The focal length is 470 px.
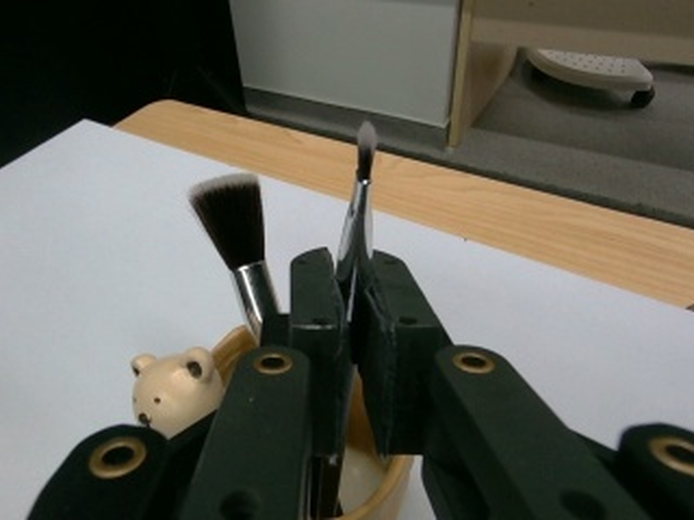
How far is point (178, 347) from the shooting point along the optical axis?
0.849ft

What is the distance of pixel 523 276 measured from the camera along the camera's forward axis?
0.287m

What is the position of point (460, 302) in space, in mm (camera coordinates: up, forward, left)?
(-24, 275, -64)

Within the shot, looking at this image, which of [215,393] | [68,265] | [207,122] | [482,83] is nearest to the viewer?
[215,393]

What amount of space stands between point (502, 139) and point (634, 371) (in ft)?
4.601

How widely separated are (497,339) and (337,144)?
9.87 inches

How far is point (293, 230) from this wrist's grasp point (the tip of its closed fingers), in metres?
0.217

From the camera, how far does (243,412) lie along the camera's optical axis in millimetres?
60

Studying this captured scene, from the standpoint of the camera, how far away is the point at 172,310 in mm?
279

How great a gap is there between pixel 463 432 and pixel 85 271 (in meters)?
0.310

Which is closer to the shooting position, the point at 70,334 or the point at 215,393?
the point at 215,393

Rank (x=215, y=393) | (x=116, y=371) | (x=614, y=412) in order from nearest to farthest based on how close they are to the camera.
(x=215, y=393) → (x=614, y=412) → (x=116, y=371)

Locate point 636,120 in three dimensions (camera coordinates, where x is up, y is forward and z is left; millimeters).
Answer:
(439, 1561, -902)

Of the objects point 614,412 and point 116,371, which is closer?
point 614,412

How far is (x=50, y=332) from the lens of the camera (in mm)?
269

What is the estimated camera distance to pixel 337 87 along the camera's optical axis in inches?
59.02

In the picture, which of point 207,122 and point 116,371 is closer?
point 116,371

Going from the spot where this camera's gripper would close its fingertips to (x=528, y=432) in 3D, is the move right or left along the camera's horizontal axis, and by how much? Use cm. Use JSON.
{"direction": "right", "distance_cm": 2.4}

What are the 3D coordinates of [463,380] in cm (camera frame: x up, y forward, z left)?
(-1.7, 6.9, -1.6)

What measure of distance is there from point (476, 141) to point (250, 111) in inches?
30.84

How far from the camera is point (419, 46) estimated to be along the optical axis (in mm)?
1314

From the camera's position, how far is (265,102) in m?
1.657

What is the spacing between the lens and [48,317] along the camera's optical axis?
10.93 inches

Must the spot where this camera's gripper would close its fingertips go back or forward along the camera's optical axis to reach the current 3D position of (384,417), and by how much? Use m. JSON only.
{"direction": "back", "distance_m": 0.030}

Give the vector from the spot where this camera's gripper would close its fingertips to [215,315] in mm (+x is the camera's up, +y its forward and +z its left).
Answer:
(-26, 162, 76)

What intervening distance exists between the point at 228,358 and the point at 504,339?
0.501 feet

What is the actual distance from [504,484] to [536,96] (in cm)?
187.3
